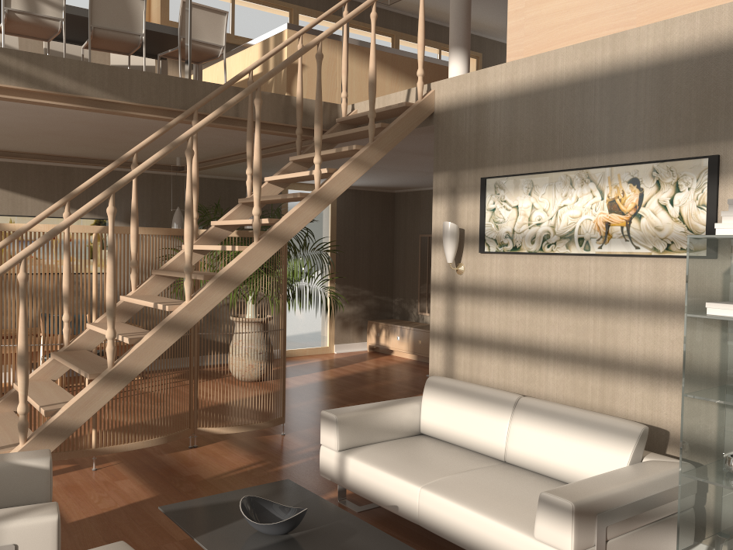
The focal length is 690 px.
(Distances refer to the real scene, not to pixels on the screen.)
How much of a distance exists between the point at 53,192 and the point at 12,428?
14.7ft

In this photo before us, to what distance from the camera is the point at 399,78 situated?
7291 mm

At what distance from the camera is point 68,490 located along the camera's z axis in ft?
13.9

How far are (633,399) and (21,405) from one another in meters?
3.09

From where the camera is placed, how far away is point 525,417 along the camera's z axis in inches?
142

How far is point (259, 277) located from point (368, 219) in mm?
3144

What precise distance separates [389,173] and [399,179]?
28.2 inches

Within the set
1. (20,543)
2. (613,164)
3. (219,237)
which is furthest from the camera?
(219,237)

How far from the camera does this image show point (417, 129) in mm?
5027

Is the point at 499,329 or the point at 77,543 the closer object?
the point at 77,543

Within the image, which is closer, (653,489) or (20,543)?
(20,543)

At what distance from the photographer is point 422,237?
32.7 feet

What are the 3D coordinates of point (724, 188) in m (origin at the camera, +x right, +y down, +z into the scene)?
(1.68, -0.40, 3.23)

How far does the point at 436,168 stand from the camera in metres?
4.83

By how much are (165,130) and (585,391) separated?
316 cm

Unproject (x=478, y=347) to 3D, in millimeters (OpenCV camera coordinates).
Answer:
(738, 478, 4517)

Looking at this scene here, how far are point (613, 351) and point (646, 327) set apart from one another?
0.78 ft

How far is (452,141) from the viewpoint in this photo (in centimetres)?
470

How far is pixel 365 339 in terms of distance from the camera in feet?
33.7

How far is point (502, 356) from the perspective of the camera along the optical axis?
4355mm

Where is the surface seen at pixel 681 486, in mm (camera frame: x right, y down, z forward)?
(1266, 851, 2768)

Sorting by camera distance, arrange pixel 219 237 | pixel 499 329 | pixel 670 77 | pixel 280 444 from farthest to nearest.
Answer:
pixel 280 444
pixel 219 237
pixel 499 329
pixel 670 77

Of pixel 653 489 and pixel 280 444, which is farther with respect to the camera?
pixel 280 444
